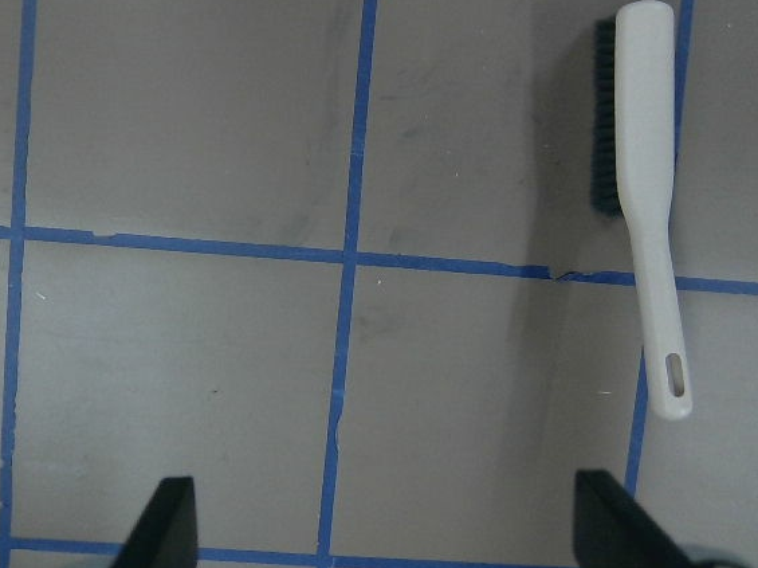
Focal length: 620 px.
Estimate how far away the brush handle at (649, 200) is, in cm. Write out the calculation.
Physical span ≈ 27.1 cm
Endpoints: (640, 2), (660, 415)
Span in pixels = √((660 − 640)² + (415 − 2)²) = 413 px
Depth = focal length × physical span ÷ span in pixels = 620 × 27.1 ÷ 413 = 40.7 cm
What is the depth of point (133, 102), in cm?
45.1
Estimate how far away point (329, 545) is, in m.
0.485
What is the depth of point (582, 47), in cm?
46.1
